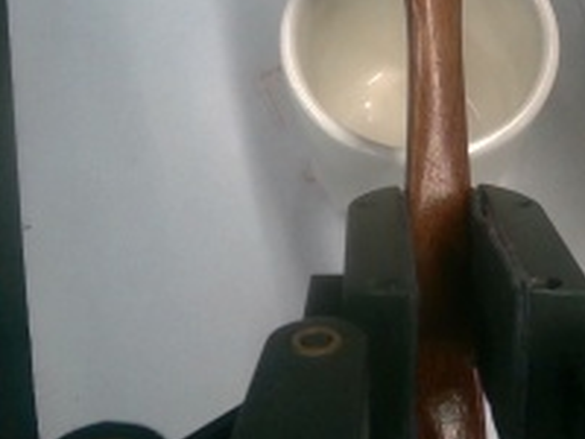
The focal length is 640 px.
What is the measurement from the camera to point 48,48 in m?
0.234

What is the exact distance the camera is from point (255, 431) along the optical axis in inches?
2.29

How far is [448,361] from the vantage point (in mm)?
89

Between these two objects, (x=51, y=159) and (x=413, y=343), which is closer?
(x=413, y=343)

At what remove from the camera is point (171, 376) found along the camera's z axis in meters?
0.197

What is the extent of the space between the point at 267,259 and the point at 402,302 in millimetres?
132

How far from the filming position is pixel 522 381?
7.1 centimetres

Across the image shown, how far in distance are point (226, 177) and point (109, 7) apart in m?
0.079

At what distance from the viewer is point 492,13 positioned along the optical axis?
0.152 m

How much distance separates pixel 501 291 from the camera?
0.076 metres

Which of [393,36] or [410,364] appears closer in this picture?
[410,364]

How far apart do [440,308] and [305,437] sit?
0.040 metres

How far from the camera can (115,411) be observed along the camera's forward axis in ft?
0.646

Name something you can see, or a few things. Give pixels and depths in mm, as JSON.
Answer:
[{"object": "brown wooden spoon", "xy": [440, 133], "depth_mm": 94}, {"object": "small white cup", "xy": [352, 48], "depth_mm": 172}]

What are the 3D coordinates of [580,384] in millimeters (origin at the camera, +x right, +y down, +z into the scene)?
(32, 18, 67)

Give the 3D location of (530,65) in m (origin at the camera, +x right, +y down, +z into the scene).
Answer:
(0.055, -0.036, 0.140)

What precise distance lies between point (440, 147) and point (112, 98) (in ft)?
0.519

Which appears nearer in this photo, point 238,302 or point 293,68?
point 293,68
